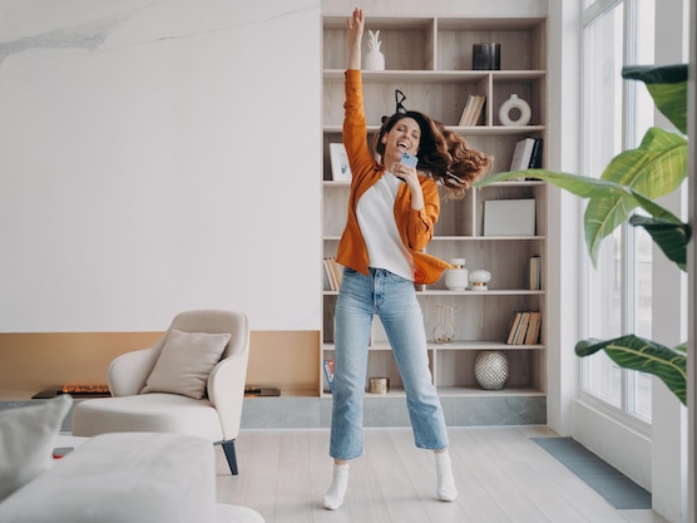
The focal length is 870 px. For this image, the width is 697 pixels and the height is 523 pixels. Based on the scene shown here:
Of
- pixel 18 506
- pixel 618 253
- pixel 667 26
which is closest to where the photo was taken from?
pixel 18 506

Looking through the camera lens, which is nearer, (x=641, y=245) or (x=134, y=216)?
(x=641, y=245)

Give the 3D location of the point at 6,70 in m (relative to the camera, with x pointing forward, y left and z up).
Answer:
(4.99, 1.97, 1.10)

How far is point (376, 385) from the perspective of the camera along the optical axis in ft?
17.4

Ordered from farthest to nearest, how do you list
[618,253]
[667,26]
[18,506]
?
1. [618,253]
2. [667,26]
3. [18,506]

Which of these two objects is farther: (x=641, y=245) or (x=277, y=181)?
(x=277, y=181)

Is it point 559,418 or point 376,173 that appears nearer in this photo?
point 376,173

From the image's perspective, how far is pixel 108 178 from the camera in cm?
505

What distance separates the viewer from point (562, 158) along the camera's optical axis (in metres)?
5.02

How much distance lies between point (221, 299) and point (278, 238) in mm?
488

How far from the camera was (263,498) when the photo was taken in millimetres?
3784

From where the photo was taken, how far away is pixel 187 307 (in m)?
5.07

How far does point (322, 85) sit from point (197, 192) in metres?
1.08

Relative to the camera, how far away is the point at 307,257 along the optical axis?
16.7 feet

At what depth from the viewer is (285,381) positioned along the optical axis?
224 inches

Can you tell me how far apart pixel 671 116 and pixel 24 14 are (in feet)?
14.4

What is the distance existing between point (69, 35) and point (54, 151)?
67 cm

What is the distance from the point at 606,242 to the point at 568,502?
1.46 m

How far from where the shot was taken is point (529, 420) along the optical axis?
5294 millimetres

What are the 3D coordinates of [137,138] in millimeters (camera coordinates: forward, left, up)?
(5057, 1233, 717)

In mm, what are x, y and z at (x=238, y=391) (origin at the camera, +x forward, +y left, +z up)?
(4102, 518, -616)

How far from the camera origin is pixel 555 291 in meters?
5.14

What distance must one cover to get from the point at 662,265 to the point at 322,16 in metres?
2.66
